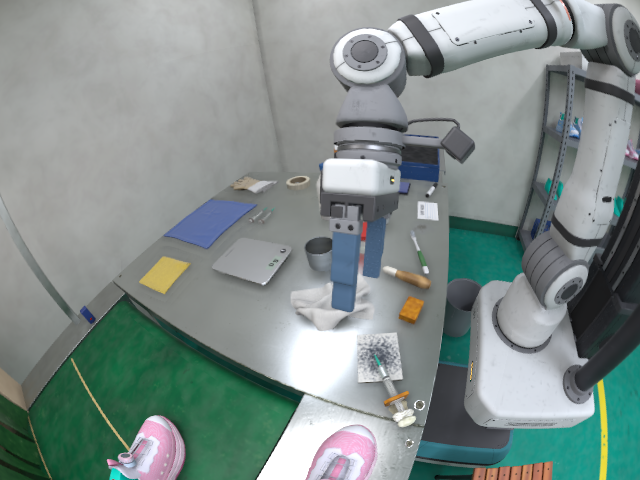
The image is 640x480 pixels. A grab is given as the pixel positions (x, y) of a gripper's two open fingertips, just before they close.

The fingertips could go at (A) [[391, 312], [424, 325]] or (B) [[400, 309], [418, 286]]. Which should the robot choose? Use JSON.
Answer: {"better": "A", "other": "finger_hits_object"}

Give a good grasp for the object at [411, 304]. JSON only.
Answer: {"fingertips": [[399, 307], [423, 316]]}

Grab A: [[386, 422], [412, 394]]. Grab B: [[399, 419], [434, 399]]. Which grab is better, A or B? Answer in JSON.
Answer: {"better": "A", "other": "finger_hits_object"}

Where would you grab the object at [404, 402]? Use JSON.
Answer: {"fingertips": [[389, 431], [411, 390]]}

